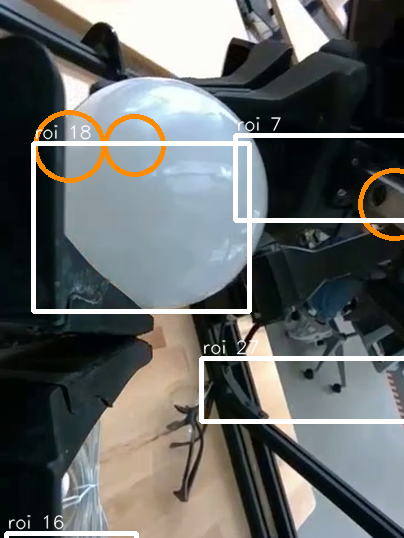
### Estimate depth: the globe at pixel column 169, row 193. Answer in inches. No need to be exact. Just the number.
3

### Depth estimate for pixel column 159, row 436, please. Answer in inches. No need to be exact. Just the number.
16

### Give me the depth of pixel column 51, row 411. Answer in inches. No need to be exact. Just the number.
2

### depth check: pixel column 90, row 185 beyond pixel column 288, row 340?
No.

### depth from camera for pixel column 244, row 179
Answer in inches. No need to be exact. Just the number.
4

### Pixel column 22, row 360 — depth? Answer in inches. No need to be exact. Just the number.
3

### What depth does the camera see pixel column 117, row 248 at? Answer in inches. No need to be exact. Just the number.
3

